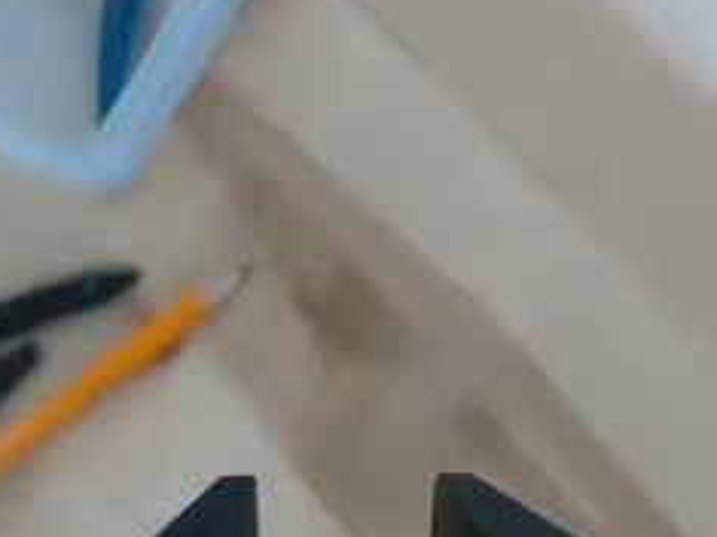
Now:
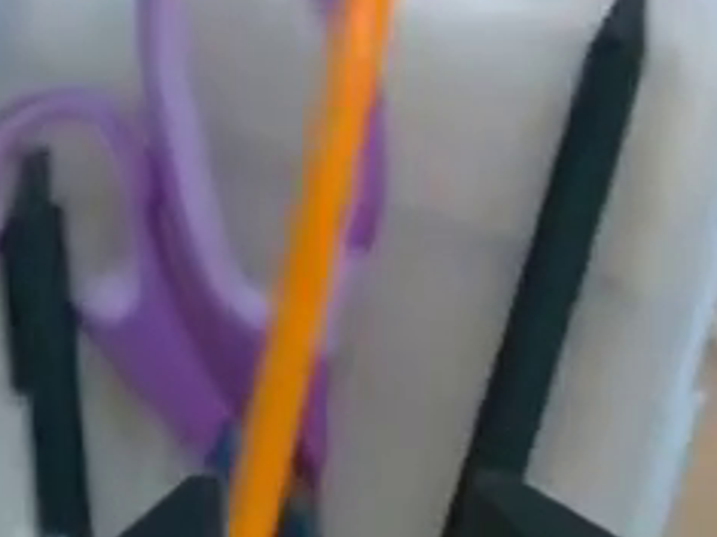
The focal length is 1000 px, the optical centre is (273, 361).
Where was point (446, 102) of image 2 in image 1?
out of view
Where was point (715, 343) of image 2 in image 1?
out of view
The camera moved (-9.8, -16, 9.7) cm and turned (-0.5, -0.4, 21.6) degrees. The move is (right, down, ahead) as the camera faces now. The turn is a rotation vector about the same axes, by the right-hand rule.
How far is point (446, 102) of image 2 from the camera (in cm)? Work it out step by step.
Match in image 1: out of view, so can't triangulate
Estimated depth ~ 17.4 cm
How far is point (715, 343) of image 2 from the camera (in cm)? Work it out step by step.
Match in image 1: out of view, so can't triangulate
Estimated depth ~ 16.4 cm
